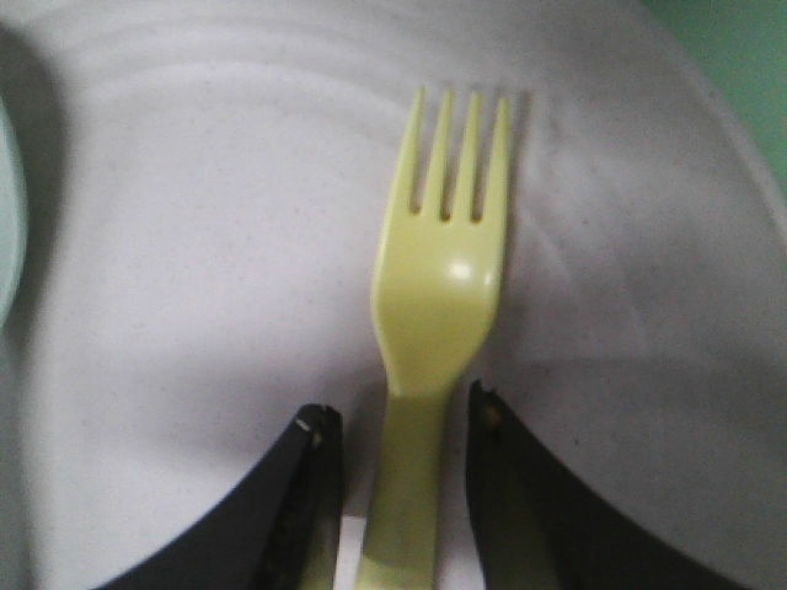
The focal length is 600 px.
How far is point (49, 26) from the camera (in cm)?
12.9
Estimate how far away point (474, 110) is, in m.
0.120
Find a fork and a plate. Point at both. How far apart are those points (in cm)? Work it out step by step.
Fork: at (435, 285), depth: about 12.1 cm
Plate: at (228, 132), depth: about 13.0 cm
Gap across the image: about 5.5 cm
Depth gap = 13.0 - 12.1 = 0.9 cm
Distance = sqrt(gap across the image^2 + depth gap^2) = sqrt(5.5^2 + 0.9^2) = 5.6 cm
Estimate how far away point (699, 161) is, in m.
0.116
